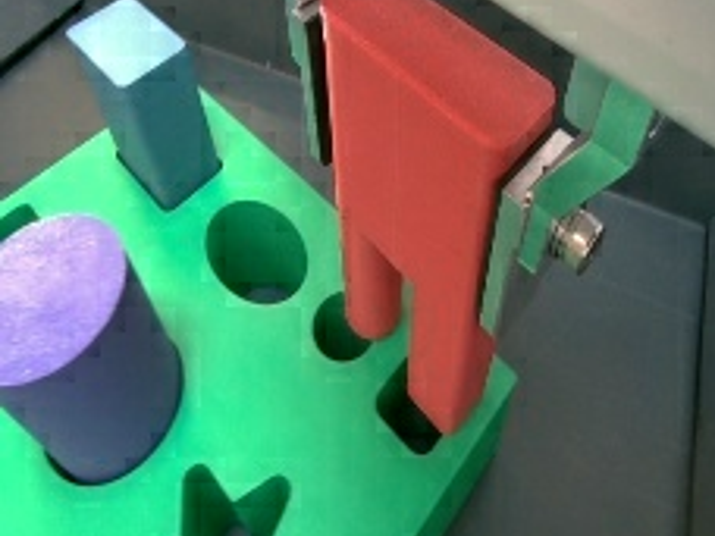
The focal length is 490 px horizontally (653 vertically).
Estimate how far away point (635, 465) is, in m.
0.227
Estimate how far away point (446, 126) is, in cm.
10.7
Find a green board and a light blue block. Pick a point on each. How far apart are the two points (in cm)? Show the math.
Green board: pixel (283, 434), depth ~ 18.1 cm
Light blue block: pixel (139, 70), depth ~ 19.9 cm
Difference in the image plane ~ 12.5 cm
Depth difference = 19.9 - 18.1 = 1.8 cm
Total distance = sqrt(difference in the image plane**2 + depth difference**2) = sqrt(12.5**2 + 1.8**2) = 12.6 cm
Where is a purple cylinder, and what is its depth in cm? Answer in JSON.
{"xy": [89, 371], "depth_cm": 14.3}
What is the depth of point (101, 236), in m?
0.158
